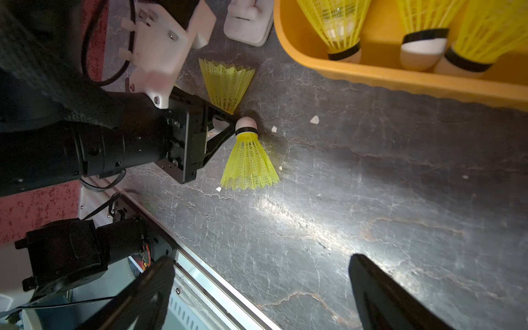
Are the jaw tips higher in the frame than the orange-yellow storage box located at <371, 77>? No.
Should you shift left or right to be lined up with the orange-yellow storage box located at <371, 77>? Right.
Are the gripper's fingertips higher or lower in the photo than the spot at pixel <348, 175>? Lower.
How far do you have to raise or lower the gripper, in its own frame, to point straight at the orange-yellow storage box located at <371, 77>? Up 8.0 centimeters.
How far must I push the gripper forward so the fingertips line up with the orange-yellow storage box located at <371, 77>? 6.4 centimeters.
